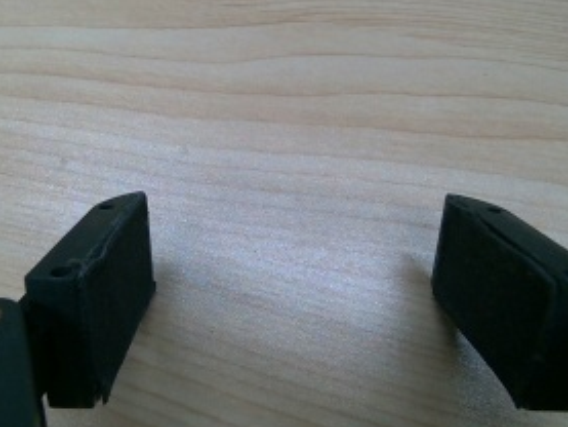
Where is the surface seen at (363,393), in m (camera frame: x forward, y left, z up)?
(0.096, -0.017, -0.038)

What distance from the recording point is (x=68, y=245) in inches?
2.58

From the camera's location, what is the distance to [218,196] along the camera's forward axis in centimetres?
11.6

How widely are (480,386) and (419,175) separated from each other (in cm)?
5.4

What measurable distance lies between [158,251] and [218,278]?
0.016m

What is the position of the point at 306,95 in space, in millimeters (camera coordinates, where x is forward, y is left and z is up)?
(134, -7, 35)

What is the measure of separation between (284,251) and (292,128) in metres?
0.038

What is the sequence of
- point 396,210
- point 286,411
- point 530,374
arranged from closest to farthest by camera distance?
point 530,374 → point 286,411 → point 396,210

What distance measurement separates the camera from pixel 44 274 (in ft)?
0.193

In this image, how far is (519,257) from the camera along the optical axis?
0.070 m

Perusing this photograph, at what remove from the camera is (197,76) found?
135 millimetres

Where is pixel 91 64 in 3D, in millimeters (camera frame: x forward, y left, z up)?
(135, 60, 47)

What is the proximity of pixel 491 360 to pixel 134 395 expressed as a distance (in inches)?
2.73

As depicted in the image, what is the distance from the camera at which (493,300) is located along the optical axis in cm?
7.6

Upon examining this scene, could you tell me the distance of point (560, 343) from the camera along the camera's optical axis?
6.5 cm

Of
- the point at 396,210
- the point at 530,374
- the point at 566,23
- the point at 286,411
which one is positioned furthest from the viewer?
the point at 566,23

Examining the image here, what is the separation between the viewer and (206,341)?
0.098m

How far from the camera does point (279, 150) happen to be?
12.4 cm

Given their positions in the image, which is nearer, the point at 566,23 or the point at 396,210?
the point at 396,210

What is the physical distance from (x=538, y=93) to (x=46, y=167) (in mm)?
145

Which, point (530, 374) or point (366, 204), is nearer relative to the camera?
point (530, 374)

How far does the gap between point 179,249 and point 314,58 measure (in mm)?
75

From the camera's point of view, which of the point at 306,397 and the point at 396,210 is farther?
the point at 396,210
